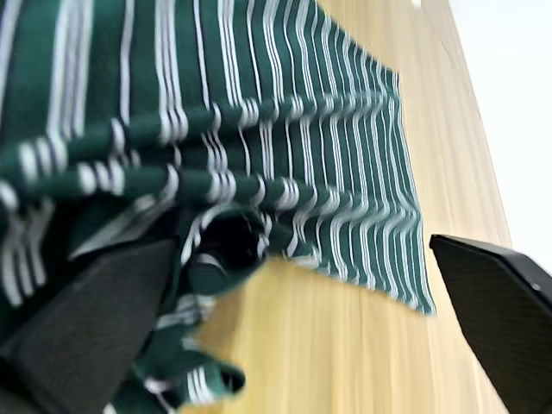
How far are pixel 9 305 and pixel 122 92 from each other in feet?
0.32

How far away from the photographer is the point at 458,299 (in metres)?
0.08

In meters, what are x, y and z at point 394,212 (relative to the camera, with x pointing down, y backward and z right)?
(-0.009, -0.280, 0.119)

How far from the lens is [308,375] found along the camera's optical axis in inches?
6.26

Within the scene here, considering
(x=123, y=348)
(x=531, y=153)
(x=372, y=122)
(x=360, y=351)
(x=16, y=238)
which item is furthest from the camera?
(x=531, y=153)

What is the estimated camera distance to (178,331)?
0.12m

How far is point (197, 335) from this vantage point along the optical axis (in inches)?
4.82

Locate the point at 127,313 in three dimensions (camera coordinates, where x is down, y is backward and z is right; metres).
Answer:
(0.022, -0.063, -0.037)

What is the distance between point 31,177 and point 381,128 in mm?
316

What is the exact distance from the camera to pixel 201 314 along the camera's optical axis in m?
0.12

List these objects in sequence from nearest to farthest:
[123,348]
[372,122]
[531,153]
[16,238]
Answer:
[123,348], [16,238], [372,122], [531,153]

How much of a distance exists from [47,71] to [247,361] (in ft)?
0.52

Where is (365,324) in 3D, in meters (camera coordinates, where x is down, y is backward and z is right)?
(0.083, -0.210, 0.066)

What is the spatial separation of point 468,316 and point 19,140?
160mm

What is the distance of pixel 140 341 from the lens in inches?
2.70

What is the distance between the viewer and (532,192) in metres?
0.60

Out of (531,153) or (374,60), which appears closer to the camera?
(374,60)

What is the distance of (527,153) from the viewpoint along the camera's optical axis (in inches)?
24.64

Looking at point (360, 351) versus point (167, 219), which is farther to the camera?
point (360, 351)

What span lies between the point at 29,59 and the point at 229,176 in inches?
3.55

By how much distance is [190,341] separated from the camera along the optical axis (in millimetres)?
119

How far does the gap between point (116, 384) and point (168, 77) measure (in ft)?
0.46

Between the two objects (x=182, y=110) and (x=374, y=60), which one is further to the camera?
(x=374, y=60)
